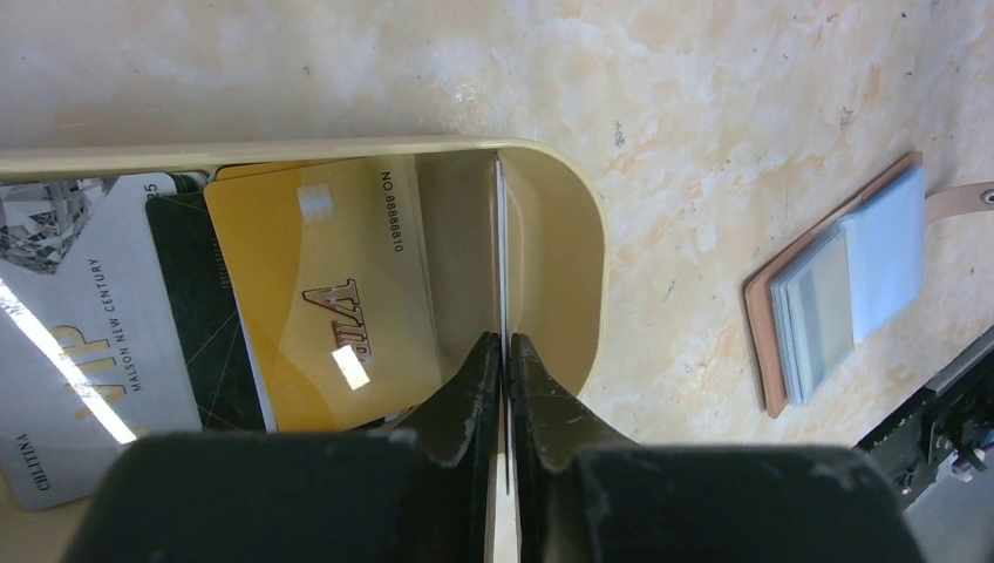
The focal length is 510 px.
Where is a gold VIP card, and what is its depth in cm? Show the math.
Pixel: (315, 223)
Edge pixels: (240, 311), (426, 282)
Size in the image = sqrt((426 - 240)**2 + (311 - 282)**2) = 188 px
Actual size ~ 5.5 cm
Depth = focal length * actual size / size in the image = 510 * 5.5 / 188 = 14.9 cm
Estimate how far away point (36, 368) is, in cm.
12.8
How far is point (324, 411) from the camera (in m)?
0.16
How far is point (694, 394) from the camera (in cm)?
27.8
